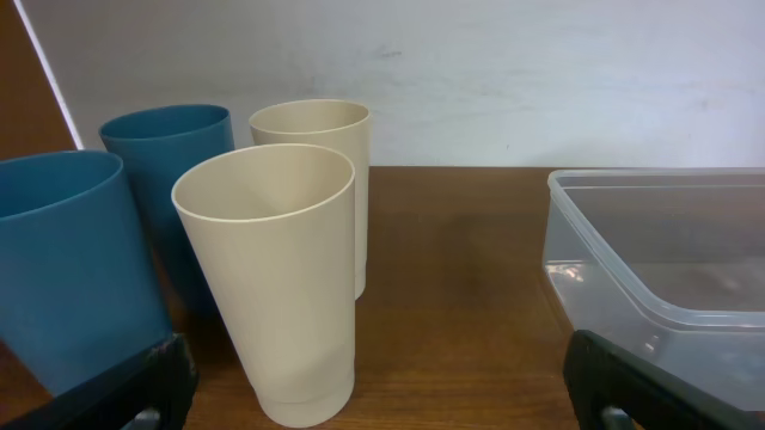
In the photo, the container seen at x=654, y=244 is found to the right of the gripper.
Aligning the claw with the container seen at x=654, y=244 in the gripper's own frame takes 0.271 m to the right and 0.123 m down.
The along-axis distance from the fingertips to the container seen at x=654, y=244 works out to 0.265 m.
